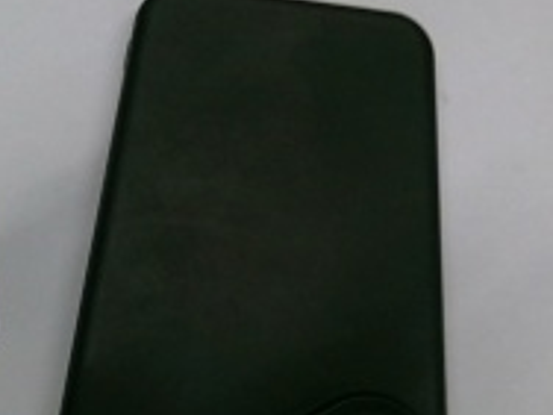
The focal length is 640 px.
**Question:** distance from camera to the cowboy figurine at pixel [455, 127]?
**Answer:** not in the image

